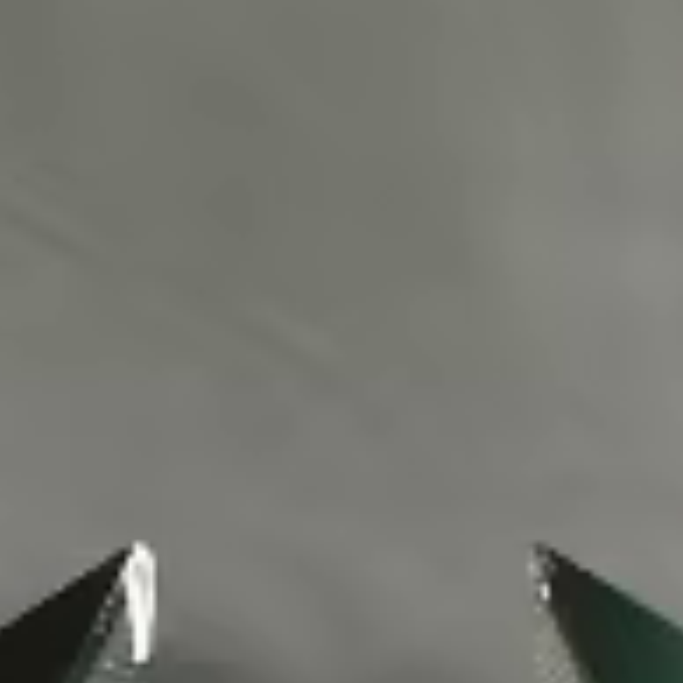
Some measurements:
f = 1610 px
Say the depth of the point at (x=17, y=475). 13.3 inches
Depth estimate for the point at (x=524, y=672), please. 12.9 inches
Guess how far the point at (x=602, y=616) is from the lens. 6.1 inches
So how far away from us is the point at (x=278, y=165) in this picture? 11.4 inches
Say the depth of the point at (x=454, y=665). 13.0 inches
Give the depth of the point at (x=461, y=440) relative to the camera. 12.2 inches
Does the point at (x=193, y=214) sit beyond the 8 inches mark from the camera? Yes
